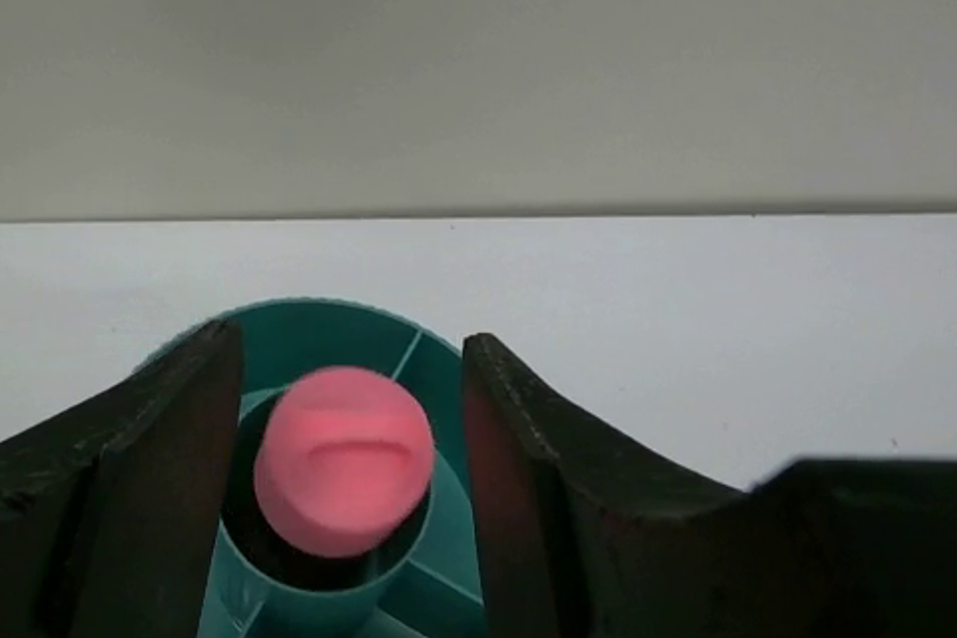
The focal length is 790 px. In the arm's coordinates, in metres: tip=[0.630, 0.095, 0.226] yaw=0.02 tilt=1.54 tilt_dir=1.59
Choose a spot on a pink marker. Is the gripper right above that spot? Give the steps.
Pink marker: pixel (345, 457)
Where the gripper would land: (325, 446)
Offset right in the image ≈ 0.005 m
Offset up in the image ≈ -0.001 m
Image right, in the arm's axes = (cos(yaw), sin(yaw)) = (cos(0.02), sin(0.02)) = (1.000, 0.020)
Image up, in the arm's axes = (-sin(yaw), cos(yaw)) = (-0.020, 1.000)
Move = offset right × image right + offset up × image up = 0.005 × (1.000, 0.020) + (-0.001) × (-0.020, 1.000) = (0.005, -0.001) m
Goal = tip + move = (0.630, 0.095) + (0.005, -0.001) = (0.635, 0.094) m
Length of the move = √(0.005² + (-0.001)²) = 0.005 m
Lined up (within 0.02 m)? 0.005 < 0.02, so yes
